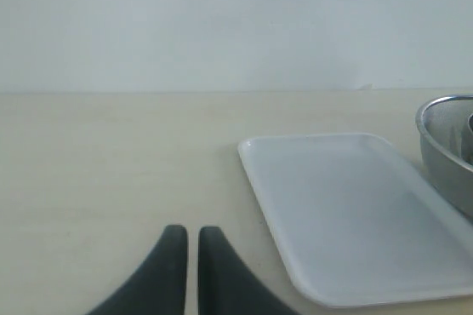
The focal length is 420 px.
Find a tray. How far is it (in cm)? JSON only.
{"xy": [366, 235], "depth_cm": 39.4}
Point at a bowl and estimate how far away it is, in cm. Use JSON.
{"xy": [443, 118], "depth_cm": 48.2}
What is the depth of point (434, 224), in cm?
40.9
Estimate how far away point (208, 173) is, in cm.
47.8
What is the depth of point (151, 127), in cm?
57.1
